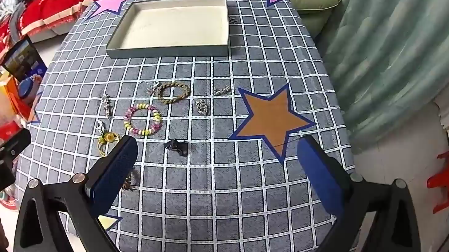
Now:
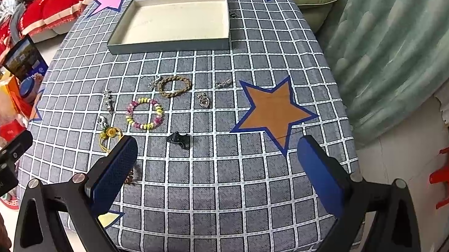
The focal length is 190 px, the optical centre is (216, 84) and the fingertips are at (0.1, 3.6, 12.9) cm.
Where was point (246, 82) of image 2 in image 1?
[244, 90]
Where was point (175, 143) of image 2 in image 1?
[172, 149]
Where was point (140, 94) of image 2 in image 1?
[138, 99]
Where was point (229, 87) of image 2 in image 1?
[227, 94]
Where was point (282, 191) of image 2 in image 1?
[278, 198]
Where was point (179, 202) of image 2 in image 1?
[176, 208]
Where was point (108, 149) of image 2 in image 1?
[106, 153]
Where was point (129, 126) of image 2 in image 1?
[127, 131]
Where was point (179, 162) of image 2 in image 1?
[176, 169]
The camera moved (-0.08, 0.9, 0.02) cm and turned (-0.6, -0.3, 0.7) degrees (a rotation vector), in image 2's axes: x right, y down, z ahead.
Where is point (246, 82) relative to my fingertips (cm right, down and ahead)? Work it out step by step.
Same point in image 1: (244, 90)
Lens distortion: small
Corrected for the turn = (244, 90) rotated by (0.6, 0.3, -0.7) degrees = (245, 88)
Shift in y = 88 − 82 = 6 px, too small to triangulate
Estimated depth ≈ 36.0 cm
Right of the camera = (x − centre x) × depth / focal length = (246 − 216) × 36.0 / 190 = 5.7 cm
Down from the camera = (y − centre y) × depth / focal length = (82 − 84) × 36.0 / 190 = -0.4 cm
Offset = (right, down, depth) − fingertips = (5.7, -0.4, 36.0) − (0.1, 3.6, 12.9) = (5.6, -4.0, 23.1) cm
If I closed now, would that point be between the fingertips? no
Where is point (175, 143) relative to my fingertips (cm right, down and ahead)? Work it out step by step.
Same point in image 1: (172, 149)
Lens distortion: small
Corrected for the turn = (172, 149) rotated by (0.6, 0.3, -0.7) degrees = (174, 147)
Shift in y = 147 − 143 = 4 px, too small to triangulate
Estimated depth ≈ 29.4 cm
Right of the camera ≈ -6.8 cm
Down from the camera ≈ 9.6 cm
Offset = (right, down, depth) − fingertips = (-6.8, 9.6, 29.4) − (0.1, 3.6, 12.9) = (-6.9, 6.0, 16.5) cm
If I closed now, would that point be between the fingertips? no
